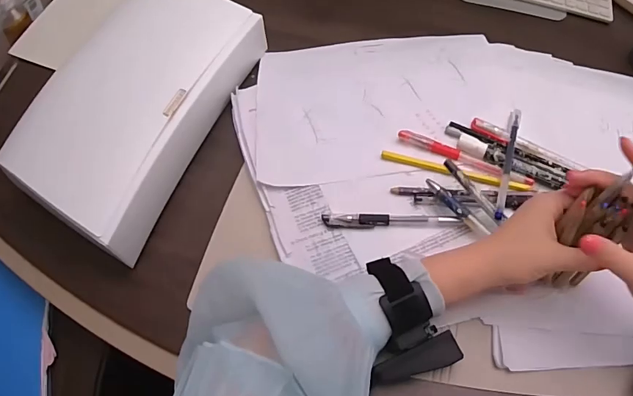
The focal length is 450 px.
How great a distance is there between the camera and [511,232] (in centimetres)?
32.5

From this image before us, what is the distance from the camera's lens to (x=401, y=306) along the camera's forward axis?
0.329 m

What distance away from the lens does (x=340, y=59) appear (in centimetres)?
53.8

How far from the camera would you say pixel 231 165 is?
48.3 cm

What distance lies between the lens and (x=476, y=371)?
0.354m

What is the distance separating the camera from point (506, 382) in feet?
1.129

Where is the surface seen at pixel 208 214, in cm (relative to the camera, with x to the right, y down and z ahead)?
(-11.3, 1.9, 45.9)

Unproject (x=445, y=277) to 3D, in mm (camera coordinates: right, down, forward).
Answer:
(95, 61, 330)

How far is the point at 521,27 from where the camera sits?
21.47 inches

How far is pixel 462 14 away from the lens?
0.566 m

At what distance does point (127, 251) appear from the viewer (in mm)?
421

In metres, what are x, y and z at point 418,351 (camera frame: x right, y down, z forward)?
(0.074, 0.122, 0.339)
